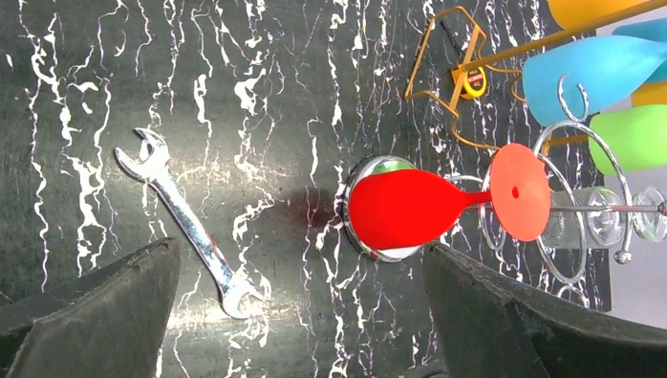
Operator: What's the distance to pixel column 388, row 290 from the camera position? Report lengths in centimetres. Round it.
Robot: 57 centimetres
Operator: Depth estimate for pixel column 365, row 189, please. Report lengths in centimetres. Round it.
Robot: 43 centimetres
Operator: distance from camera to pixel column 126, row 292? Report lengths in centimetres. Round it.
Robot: 10 centimetres
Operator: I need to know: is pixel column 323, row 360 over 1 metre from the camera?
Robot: no
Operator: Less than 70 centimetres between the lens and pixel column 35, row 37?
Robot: yes
